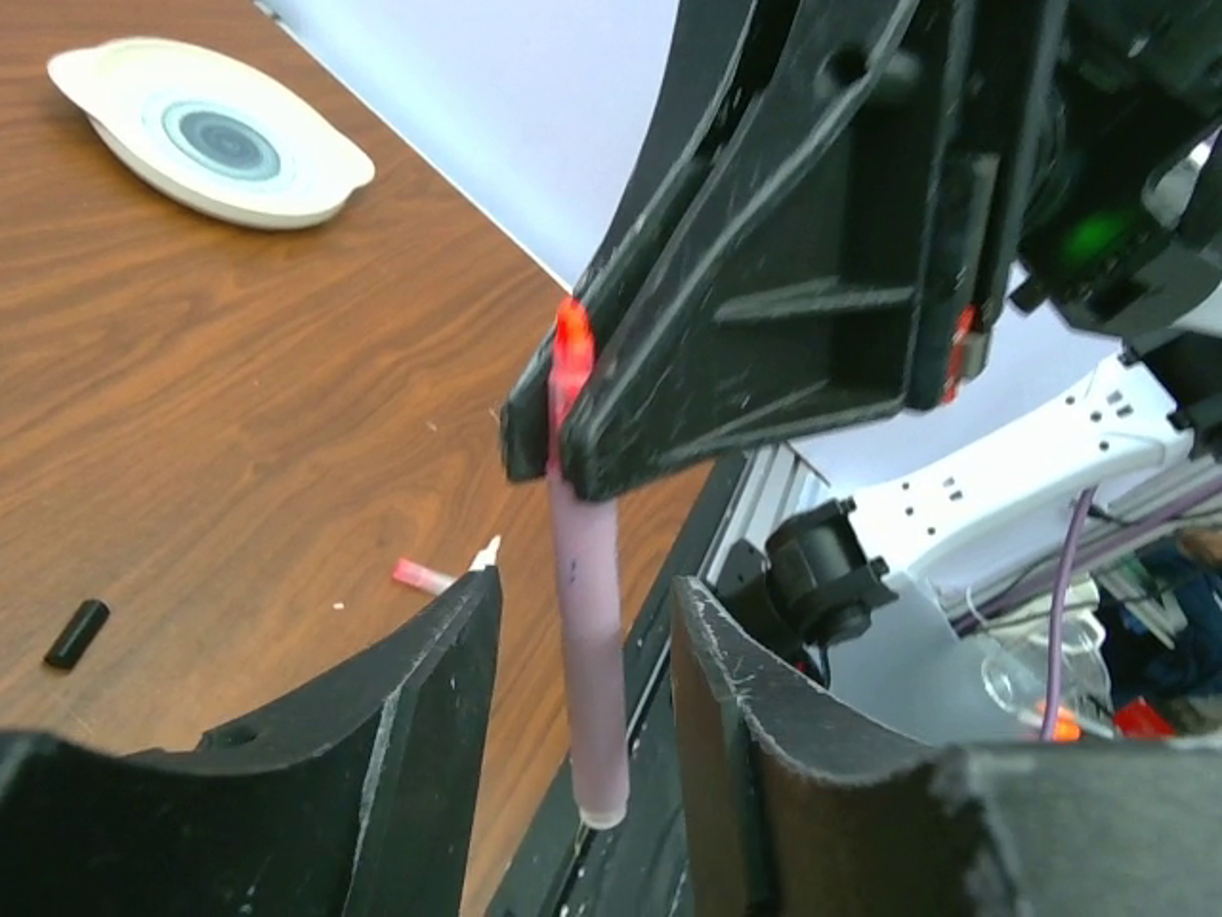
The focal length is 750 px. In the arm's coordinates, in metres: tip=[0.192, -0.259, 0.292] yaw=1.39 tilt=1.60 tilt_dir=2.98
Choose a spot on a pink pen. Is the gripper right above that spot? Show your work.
Pink pen: at (583, 526)
Spot straight below the gripper: (582, 587)
Offset right in the image ~ -0.015 m
Offset up in the image ~ -0.008 m (as if seen from straight overhead; perspective puts the point's pixel above the landing spot)
Image right, in the arm's axes = (cos(yaw), sin(yaw)) = (cos(1.39), sin(1.39)) = (0.180, 0.984)
Image up, in the arm's axes = (-sin(yaw), cos(yaw)) = (-0.984, 0.180)
Move = offset right * image right + offset up * image up = -0.015 * (0.180, 0.984) + (-0.008) * (-0.984, 0.180) = (0.005, -0.016) m
Goal = tip + move = (0.192, -0.259) + (0.005, -0.016) = (0.197, -0.275) m
Distance to move = sqrt(0.005**2 + (-0.016)**2) = 0.017 m
Lined up (within 0.02 m)? 0.017 < 0.02, so yes
